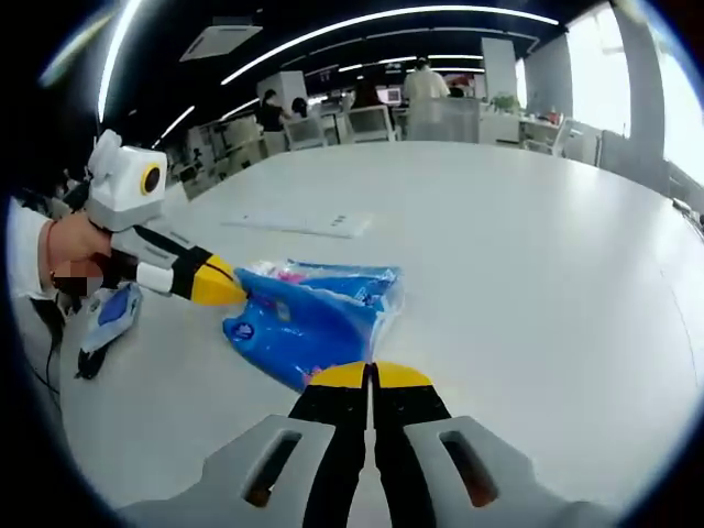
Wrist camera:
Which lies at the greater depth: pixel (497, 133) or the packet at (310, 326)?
Pixel (497, 133)
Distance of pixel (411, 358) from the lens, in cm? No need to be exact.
Around 14 cm
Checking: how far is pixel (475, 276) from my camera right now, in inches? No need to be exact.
Around 7 in
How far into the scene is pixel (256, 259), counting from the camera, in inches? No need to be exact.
Around 10 in
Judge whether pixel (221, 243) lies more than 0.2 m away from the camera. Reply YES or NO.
YES
